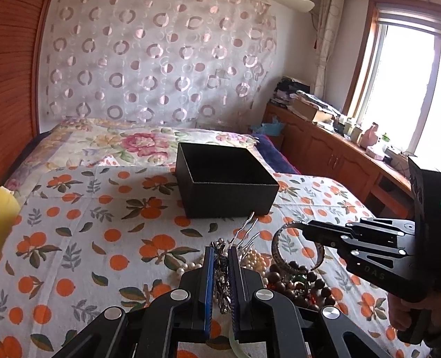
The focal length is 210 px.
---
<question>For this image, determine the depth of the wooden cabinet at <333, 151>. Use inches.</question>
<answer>~58.9 inches</answer>
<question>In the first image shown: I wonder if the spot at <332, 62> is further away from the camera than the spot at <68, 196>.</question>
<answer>yes</answer>
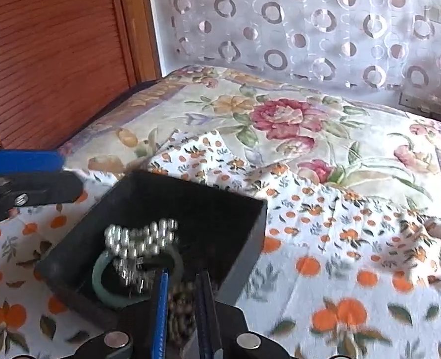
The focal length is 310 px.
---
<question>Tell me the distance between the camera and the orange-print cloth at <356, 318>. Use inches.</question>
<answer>~7.8 inches</answer>
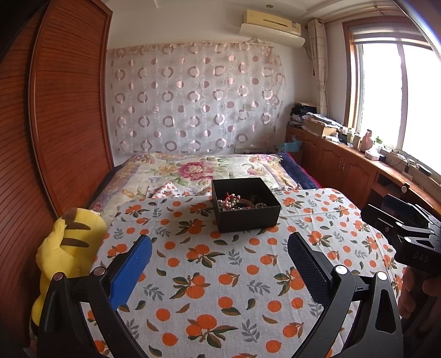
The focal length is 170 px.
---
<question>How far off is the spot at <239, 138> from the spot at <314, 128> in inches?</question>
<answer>~39.1 inches</answer>
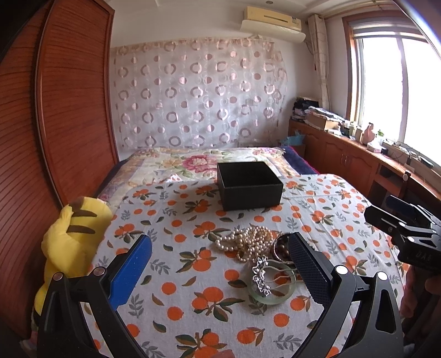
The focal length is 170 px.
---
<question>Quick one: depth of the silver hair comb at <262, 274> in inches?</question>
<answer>~8.3 inches</answer>
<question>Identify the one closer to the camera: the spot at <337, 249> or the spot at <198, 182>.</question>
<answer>the spot at <337, 249></answer>
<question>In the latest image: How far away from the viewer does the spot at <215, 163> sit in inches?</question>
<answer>~49.0 inches</answer>
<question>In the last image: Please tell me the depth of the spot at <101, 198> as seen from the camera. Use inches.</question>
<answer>~28.8 inches</answer>
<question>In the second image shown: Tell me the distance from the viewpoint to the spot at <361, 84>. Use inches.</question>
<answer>~68.6 inches</answer>
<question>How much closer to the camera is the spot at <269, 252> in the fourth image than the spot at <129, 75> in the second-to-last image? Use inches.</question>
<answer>50.6 inches</answer>
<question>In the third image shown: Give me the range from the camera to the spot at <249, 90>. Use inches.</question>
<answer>~74.0 inches</answer>
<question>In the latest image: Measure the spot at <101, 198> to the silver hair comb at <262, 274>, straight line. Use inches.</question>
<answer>~34.0 inches</answer>
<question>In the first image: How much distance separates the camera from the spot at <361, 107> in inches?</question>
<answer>~68.0 inches</answer>
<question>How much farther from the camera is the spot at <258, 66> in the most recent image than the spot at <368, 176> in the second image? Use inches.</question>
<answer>38.5 inches</answer>
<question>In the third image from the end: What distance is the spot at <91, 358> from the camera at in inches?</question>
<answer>~2.4 inches</answer>
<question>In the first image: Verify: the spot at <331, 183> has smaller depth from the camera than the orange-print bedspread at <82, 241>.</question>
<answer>no</answer>
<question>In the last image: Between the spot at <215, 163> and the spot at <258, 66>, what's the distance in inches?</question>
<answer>~61.0 inches</answer>
